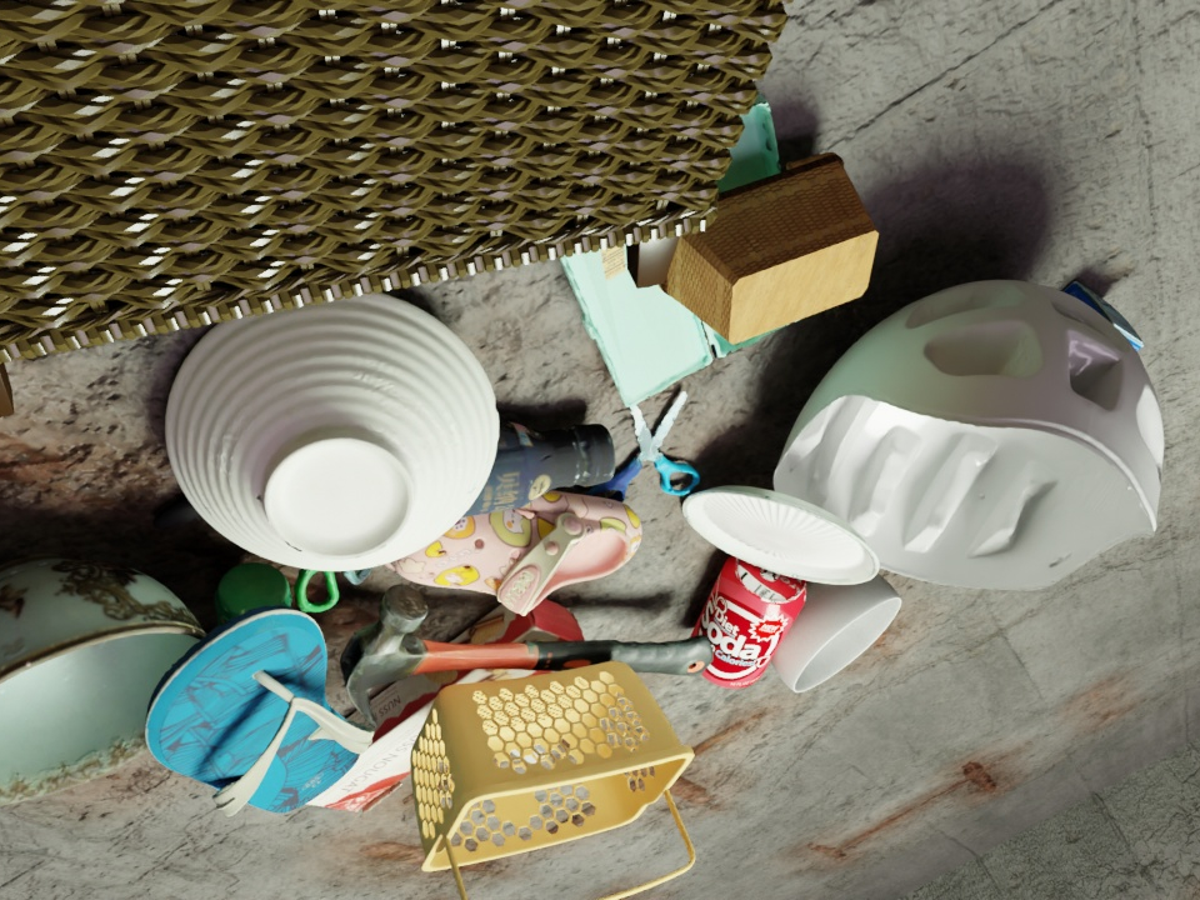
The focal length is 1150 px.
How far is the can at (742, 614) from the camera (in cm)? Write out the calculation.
Edge pixels: (769, 572), (717, 685)
Physical size ≈ 10.9 cm
Size in the image = √((769 - 717)² + (685 - 572)²) = 124 px
Depth = focal length × physical size / size in the image = 1150 × 10.9 / 124 = 101.1 cm
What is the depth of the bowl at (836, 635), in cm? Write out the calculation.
Edge pixels: (776, 673), (883, 578)
Physical size ≈ 13.4 cm
Size in the image = √((883 - 776)² + (673 - 578)²) = 143 px
Depth = focal length × physical size / size in the image = 1150 × 13.4 / 143 = 107.8 cm
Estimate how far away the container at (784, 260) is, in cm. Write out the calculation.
Edge pixels: (665, 292), (864, 207)
Physical size ≈ 11.8 cm
Size in the image = √((864 - 665)² + (292 - 207)²) = 216 px
Depth = focal length × physical size / size in the image = 1150 × 11.8 / 216 = 62.8 cm
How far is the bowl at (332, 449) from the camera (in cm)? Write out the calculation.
Edge pixels: (164, 432), (500, 432)
Physical size ≈ 17.7 cm
Size in the image = 500 - 164 = 336 px
Depth = focal length × physical size / size in the image = 1150 × 17.7 / 336 = 60.6 cm
